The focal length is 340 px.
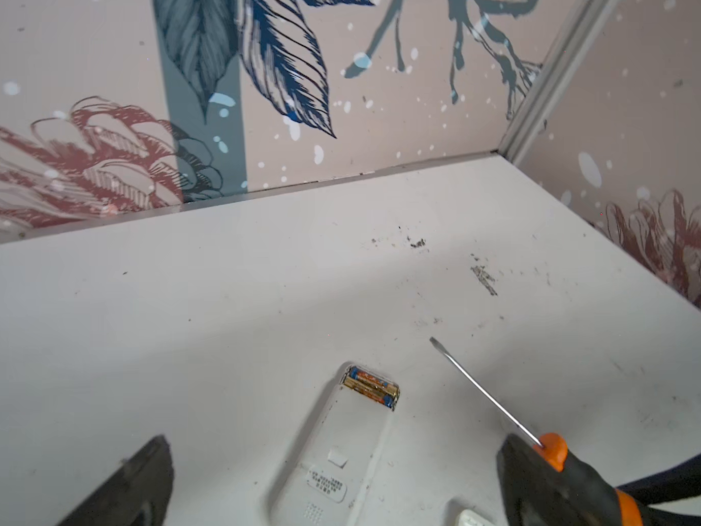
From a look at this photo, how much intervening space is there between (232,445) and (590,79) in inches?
29.48

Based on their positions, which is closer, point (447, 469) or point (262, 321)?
point (447, 469)

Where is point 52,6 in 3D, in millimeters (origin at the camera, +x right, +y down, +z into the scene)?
(-254, -204, 272)

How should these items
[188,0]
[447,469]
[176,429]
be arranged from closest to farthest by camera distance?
[176,429]
[447,469]
[188,0]

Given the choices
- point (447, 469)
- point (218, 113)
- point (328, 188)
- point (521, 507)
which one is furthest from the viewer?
point (328, 188)

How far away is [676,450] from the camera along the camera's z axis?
13.80 inches

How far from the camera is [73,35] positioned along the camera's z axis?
290 mm

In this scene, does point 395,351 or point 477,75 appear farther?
point 477,75

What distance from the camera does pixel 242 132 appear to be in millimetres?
433

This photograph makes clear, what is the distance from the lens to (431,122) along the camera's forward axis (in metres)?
0.600

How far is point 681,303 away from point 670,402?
0.638 feet

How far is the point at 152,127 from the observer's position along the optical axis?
1.219 ft

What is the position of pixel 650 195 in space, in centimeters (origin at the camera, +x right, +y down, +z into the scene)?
(48.6, -10.3, 58.2)

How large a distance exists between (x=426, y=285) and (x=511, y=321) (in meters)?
0.103

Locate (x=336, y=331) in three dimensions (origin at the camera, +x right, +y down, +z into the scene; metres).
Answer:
(-0.016, 0.064, 0.348)

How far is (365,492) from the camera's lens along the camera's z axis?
0.804 ft

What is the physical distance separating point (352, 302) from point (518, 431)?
0.190 m

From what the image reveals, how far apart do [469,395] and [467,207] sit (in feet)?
0.994

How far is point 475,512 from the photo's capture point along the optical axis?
0.274 meters

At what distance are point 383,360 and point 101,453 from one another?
0.235 meters

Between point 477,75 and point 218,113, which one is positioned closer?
point 218,113

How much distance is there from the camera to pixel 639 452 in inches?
13.38

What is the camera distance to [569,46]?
0.608 m
